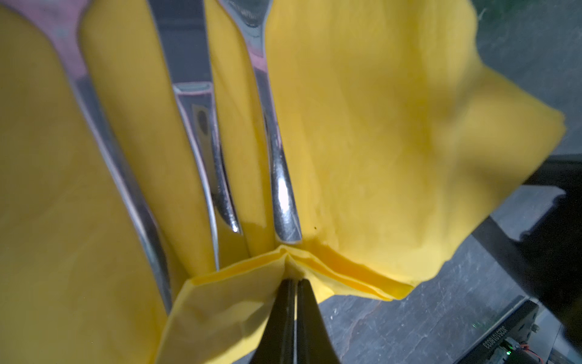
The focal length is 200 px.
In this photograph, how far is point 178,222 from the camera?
7.4cm

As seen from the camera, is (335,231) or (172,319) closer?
(172,319)

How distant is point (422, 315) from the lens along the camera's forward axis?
6.69 inches

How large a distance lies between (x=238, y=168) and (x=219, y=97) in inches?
0.97

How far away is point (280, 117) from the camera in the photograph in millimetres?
79

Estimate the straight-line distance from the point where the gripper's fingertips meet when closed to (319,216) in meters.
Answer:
0.036

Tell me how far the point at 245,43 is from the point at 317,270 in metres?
0.094

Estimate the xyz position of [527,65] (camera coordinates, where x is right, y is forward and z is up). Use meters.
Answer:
(0.170, 0.147, 0.075)

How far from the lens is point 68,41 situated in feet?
0.171

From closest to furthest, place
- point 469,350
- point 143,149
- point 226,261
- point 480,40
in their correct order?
point 143,149 < point 226,261 < point 480,40 < point 469,350

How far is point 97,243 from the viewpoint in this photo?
0.065 metres

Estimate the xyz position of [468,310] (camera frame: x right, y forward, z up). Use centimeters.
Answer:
(17.9, 20.8, -12.8)

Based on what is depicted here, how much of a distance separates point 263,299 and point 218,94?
0.081 metres

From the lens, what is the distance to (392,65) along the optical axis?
3.41 inches

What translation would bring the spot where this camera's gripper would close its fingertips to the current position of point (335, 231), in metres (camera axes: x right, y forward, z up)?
(0.021, 0.007, 0.025)

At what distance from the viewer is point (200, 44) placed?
0.207 feet

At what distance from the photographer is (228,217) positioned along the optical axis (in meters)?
0.081

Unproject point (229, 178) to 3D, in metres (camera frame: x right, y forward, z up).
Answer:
(-0.025, 0.078, -0.001)

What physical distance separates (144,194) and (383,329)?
17.4cm

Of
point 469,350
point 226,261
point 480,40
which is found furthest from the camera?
point 469,350

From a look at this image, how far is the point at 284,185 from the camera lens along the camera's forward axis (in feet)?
0.281

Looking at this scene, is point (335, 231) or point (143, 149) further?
point (335, 231)

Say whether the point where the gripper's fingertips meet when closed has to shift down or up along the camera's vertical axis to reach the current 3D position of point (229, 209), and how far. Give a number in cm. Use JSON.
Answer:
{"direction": "up", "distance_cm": 3.9}

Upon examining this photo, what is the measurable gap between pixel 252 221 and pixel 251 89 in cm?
4.8

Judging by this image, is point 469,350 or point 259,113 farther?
point 469,350

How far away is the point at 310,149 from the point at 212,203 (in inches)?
1.75

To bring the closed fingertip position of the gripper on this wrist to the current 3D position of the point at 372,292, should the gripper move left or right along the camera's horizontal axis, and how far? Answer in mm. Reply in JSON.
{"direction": "right", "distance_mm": 45}
